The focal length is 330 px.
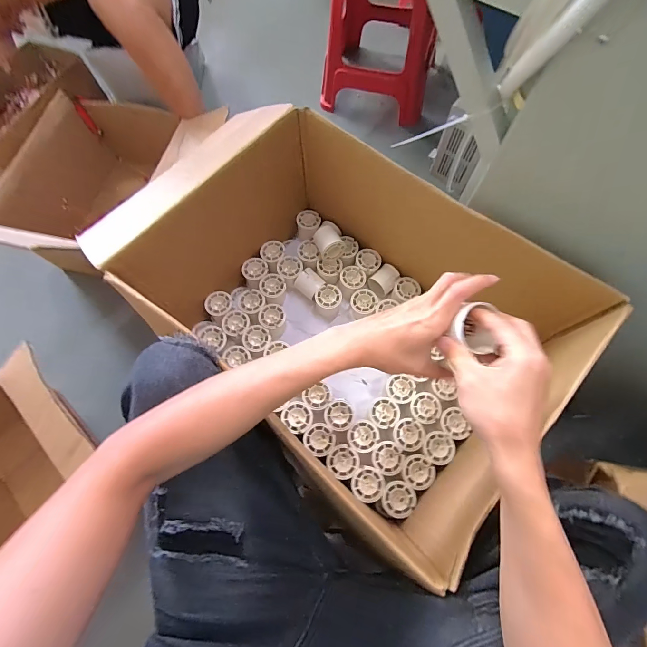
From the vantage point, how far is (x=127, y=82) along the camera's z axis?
3.418ft

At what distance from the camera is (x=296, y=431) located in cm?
57.8

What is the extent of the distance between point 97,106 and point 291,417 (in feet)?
3.595

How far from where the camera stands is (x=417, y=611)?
1.067ft

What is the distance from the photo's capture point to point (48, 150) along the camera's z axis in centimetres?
87.4

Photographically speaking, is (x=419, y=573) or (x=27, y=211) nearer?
(x=419, y=573)

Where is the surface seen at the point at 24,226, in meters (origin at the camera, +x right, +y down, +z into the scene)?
(-0.765, -0.249, 0.835)

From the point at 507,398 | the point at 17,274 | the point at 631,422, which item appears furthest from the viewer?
the point at 17,274

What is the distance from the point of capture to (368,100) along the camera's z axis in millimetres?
1160

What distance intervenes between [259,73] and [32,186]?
92.4cm

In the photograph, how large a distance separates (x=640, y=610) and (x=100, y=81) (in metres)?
1.548

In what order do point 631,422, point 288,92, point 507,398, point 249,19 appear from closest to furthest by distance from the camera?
point 507,398
point 631,422
point 249,19
point 288,92

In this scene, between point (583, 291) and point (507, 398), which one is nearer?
point (507, 398)

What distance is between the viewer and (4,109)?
35.33 inches

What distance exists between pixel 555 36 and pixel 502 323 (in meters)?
0.270

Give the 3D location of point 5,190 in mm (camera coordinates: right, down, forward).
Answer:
(-772, -322, 791)

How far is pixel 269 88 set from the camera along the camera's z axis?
133.6cm

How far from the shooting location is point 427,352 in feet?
1.116

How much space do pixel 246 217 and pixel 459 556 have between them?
613 millimetres

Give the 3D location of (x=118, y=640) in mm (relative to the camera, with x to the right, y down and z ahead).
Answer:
(-414, 639, 659)

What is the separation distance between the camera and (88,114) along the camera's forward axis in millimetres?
957

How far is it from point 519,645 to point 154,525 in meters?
0.357
